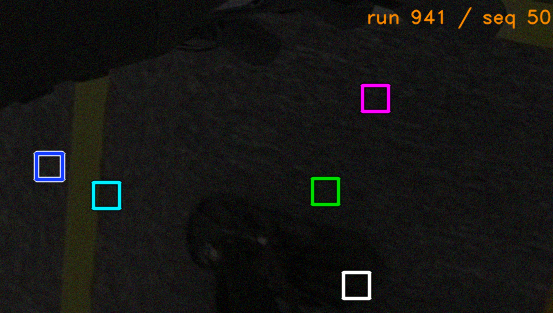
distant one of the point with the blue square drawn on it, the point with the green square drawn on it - the point with the blue square drawn on it
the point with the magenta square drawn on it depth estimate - 0.396m
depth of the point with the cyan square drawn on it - 0.484m
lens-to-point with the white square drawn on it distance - 0.421m
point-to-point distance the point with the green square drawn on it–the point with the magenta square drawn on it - 0.074m
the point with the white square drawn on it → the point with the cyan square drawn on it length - 0.206m
